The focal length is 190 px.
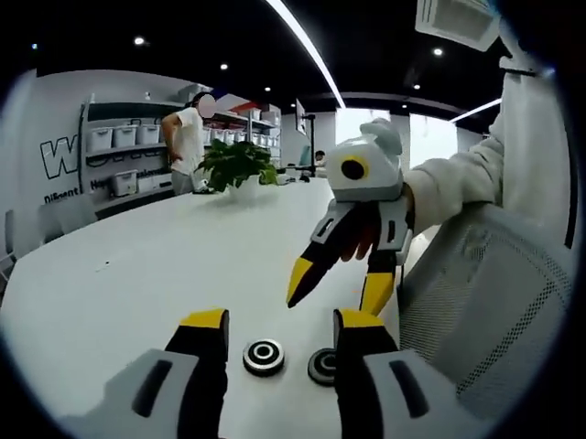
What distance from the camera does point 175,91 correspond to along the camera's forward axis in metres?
2.16

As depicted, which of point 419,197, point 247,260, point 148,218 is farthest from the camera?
point 148,218

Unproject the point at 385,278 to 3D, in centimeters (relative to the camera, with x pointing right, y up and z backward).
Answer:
(7.4, -4.2, -13.1)

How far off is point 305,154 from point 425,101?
4275 millimetres

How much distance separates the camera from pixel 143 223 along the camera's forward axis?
0.59 m

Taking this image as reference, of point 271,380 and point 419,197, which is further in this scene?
point 419,197

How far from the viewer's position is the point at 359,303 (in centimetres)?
25.8

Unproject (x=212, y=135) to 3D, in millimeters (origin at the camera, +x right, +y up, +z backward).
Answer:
(-1131, 1306, -2534)

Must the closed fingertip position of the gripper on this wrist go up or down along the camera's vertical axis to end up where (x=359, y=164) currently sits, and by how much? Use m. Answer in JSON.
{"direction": "up", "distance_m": 0.113}

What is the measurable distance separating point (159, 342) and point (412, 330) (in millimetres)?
330

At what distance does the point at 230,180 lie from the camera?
0.80m

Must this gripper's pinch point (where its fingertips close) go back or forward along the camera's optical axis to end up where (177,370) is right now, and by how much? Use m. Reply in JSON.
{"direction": "back", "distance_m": 0.069}

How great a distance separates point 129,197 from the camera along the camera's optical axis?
1.53 m

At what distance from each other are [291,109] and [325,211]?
5.38m

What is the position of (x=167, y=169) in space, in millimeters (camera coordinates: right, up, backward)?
(-1811, 799, -2407)

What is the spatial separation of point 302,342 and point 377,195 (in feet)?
0.60

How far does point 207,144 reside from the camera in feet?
8.23

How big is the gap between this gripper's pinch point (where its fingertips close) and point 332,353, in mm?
95

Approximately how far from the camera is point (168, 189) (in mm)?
2012

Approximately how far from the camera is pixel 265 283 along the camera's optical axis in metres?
0.31

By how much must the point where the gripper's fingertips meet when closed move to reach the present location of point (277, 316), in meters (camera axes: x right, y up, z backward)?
(-0.018, -0.067, -0.123)

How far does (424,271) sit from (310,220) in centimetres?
40.5

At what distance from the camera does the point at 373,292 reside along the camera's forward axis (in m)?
0.13

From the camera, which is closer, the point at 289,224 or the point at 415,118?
the point at 289,224

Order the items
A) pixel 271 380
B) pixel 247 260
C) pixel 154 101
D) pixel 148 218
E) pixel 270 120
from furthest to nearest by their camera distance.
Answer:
pixel 270 120 > pixel 154 101 > pixel 148 218 > pixel 247 260 > pixel 271 380

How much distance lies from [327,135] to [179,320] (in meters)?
5.88
